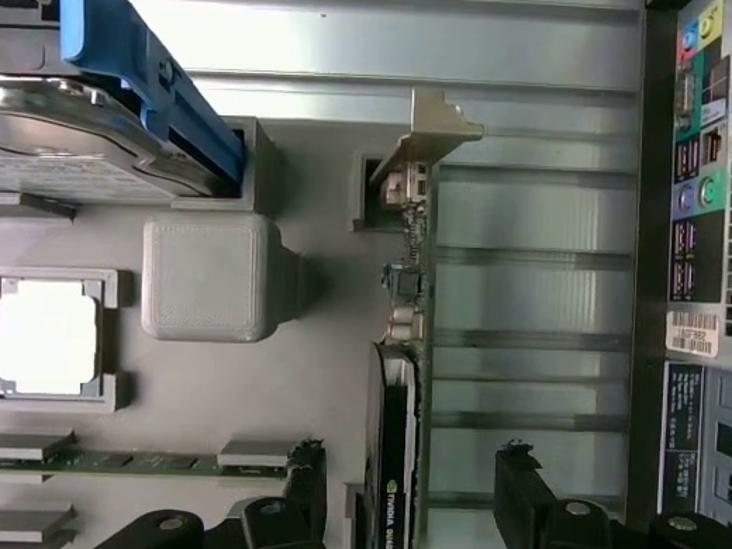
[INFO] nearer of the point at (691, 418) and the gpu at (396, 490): gpu at (396, 490)
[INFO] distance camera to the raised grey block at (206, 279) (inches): 4.8
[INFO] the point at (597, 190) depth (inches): 10.5
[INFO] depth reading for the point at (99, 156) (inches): 6.3
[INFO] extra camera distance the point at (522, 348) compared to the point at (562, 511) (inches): 6.5
